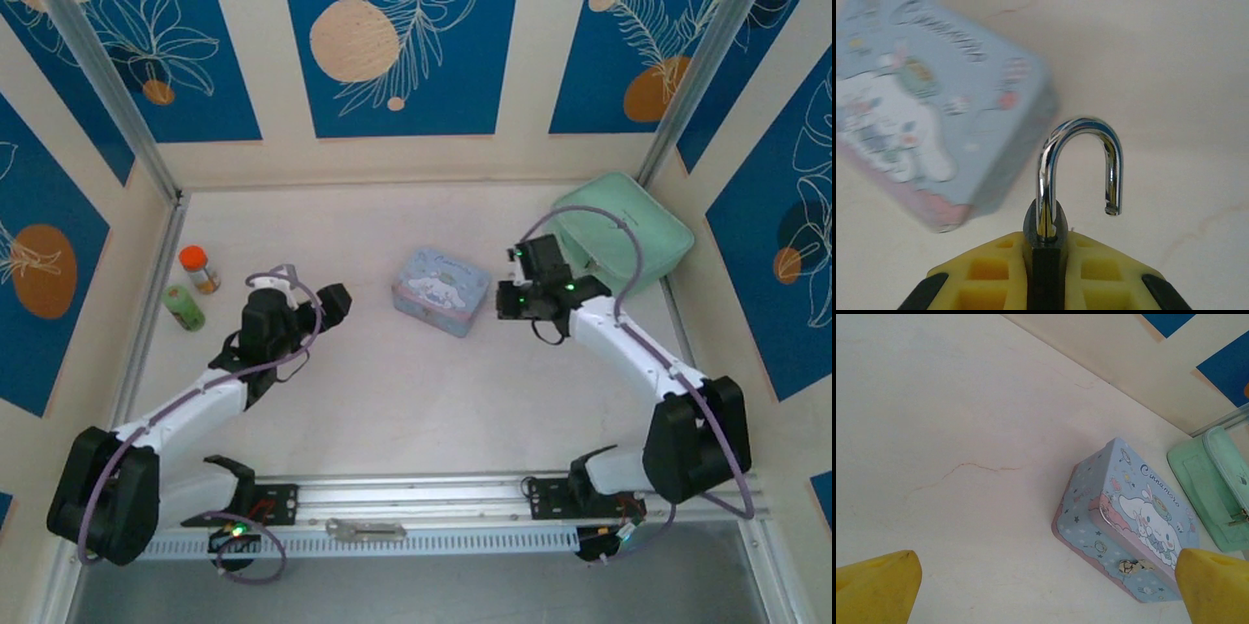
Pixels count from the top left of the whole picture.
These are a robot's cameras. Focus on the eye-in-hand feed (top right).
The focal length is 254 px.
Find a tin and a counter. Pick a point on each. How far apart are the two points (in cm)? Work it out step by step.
Tin: at (933, 109), depth ≈ 16.7 cm
Counter: at (1185, 97), depth ≈ 20.6 cm
Offset across the image ≈ 19.0 cm
Depth offset = 20.6 - 16.7 = 3.9 cm
Distance = √(offset across the image² + depth offset²) = √(19.0² + 3.9²) = 19.4 cm
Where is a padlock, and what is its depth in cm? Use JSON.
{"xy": [1047, 236], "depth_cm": 7.4}
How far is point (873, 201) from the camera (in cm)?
25.8
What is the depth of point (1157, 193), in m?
0.203
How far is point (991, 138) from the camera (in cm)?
15.7
